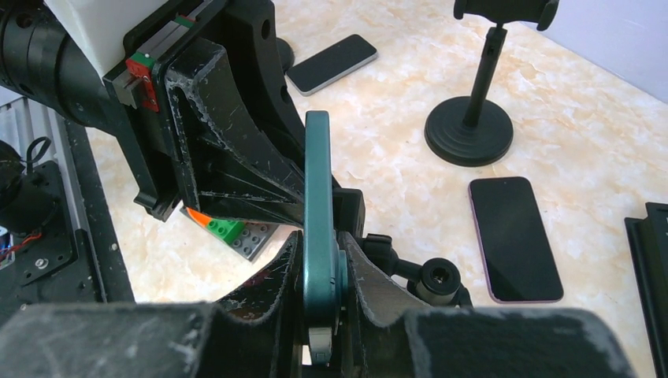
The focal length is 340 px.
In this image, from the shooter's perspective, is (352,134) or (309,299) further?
(352,134)

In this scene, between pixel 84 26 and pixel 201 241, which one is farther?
pixel 201 241

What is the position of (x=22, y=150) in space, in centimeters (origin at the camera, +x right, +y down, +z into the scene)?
(-51.4, -6.8, 55.4)

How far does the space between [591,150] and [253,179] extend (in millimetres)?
449

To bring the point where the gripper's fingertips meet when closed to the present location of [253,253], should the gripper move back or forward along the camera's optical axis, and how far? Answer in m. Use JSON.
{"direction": "forward", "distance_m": 0.258}

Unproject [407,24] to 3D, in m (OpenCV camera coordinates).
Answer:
(0.130, -0.296, 0.598)

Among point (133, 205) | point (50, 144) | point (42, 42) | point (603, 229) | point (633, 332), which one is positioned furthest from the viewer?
point (50, 144)

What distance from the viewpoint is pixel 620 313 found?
330 millimetres

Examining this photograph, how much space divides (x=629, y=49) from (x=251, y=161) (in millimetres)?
559

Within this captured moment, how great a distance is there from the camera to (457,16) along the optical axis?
0.971 ft

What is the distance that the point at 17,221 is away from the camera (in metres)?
0.435

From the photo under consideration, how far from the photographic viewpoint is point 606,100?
0.461m

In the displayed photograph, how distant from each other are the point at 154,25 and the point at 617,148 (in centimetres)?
51.8

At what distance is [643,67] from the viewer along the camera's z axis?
17.73 inches

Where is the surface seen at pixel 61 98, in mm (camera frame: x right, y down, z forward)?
(-111, -38, 137)

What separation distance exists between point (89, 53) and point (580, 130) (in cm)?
52.6

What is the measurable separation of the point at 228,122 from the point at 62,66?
0.226ft

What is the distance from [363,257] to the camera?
0.357 ft

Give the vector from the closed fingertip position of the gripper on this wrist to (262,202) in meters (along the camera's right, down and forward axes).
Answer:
(-0.034, -0.014, 0.031)

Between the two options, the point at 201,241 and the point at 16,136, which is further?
the point at 16,136

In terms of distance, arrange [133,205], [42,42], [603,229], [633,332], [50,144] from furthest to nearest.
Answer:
[50,144], [133,205], [603,229], [633,332], [42,42]

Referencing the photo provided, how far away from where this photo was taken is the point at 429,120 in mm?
465

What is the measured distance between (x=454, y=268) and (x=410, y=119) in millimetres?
358

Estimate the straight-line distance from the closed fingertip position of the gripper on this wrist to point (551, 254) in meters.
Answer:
0.320

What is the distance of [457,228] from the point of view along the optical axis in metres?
0.397

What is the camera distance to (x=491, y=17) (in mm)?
292

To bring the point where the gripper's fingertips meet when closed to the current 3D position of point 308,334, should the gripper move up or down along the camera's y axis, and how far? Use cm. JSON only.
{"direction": "down", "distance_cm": 2.0}
